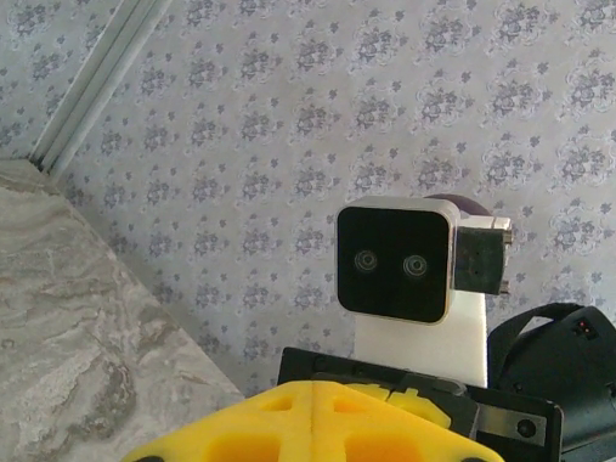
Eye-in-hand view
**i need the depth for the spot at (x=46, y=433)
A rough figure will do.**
Roughly 48 cm.

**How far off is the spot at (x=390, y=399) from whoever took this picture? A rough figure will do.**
About 15 cm.

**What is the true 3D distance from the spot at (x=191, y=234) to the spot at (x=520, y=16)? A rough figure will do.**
That's roughly 55 cm.

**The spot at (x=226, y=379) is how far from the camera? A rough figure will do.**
About 72 cm from the camera.

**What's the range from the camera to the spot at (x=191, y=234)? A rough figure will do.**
Somewhere near 77 cm.

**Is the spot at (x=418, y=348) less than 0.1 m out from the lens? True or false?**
false

